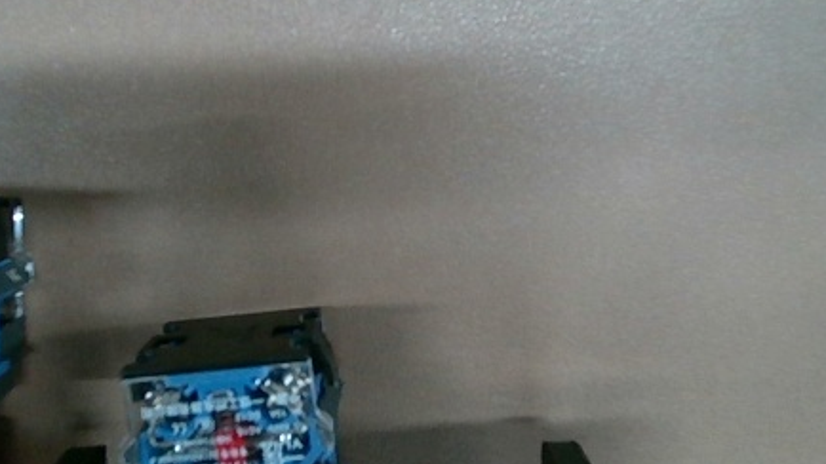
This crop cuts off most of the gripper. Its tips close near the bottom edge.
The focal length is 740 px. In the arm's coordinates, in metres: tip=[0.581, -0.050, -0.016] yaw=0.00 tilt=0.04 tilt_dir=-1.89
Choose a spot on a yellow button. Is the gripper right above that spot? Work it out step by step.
Yellow button: at (229, 445)
Where the gripper would land: (324, 457)
Gap right in the image: about -0.014 m
Gap up in the image: about 0.020 m
Image right, in the arm's axes = (cos(yaw), sin(yaw)) = (cos(0.00), sin(0.00)) = (1.000, 0.000)
Image up, in the arm's axes = (-sin(yaw), cos(yaw)) = (0.000, 1.000)
Move = gap right * image right + gap up * image up = -0.014 * (1.000, 0.000) + 0.020 * (0.000, 1.000) = (-0.014, 0.020) m
Target = tip + move = (0.581, -0.050) + (-0.014, 0.020) = (0.567, -0.030) m
Distance to move = sqrt((-0.014)^2 + 0.020^2) = 0.024 m
Lined up (within 0.02 m)? 0.024 >= 0.02, so no
